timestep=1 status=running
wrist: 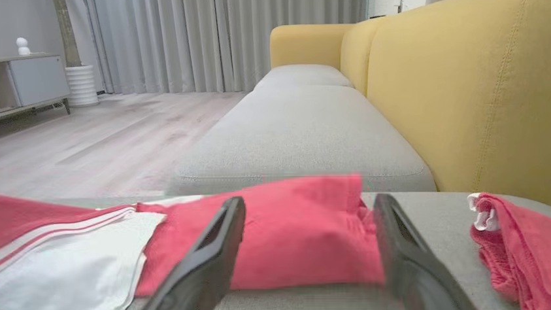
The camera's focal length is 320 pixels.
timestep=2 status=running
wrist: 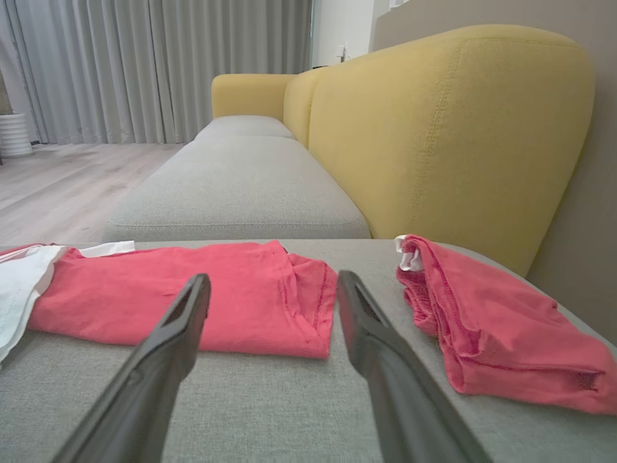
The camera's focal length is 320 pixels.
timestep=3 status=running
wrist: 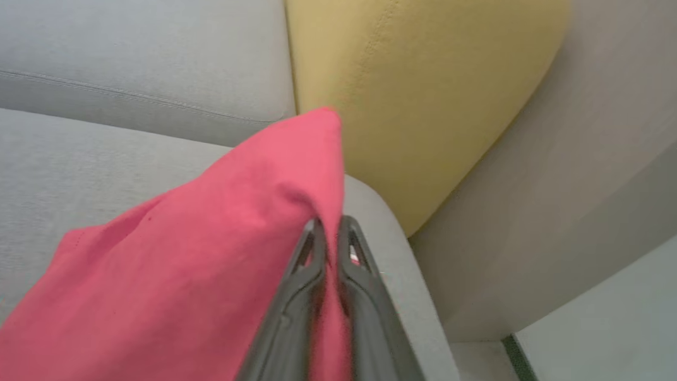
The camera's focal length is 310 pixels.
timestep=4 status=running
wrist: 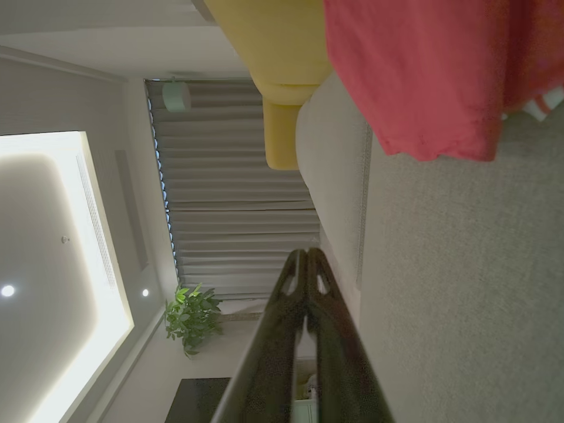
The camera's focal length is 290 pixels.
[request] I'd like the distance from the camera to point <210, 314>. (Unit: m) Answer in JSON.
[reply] {"value_m": 3.553}
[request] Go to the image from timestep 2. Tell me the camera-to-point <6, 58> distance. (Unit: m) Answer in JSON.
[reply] {"value_m": 2.712}
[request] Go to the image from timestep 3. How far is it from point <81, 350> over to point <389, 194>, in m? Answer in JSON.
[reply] {"value_m": 0.493}
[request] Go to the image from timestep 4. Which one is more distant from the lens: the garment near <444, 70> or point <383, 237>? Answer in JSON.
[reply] {"value": "point <383, 237>"}
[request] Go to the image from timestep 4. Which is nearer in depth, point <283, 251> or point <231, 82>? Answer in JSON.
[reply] {"value": "point <231, 82>"}
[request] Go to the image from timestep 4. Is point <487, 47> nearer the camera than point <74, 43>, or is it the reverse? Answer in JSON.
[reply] {"value": "point <487, 47>"}
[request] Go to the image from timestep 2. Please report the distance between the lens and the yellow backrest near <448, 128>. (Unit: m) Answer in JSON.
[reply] {"value_m": 0.550}
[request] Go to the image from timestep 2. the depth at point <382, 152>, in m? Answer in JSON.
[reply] {"value_m": 0.696}
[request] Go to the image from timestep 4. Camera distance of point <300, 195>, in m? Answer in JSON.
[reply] {"value_m": 3.804}
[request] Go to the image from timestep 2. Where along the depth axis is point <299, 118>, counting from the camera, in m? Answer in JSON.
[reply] {"value_m": 1.771}
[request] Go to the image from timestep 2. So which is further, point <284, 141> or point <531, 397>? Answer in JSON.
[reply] {"value": "point <284, 141>"}
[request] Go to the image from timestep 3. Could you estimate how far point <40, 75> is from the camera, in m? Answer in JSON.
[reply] {"value_m": 0.403}
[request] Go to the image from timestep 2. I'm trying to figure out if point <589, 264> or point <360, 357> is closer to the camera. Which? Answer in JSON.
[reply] {"value": "point <360, 357>"}
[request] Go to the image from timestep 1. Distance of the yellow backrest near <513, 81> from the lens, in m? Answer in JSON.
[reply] {"value_m": 0.484}
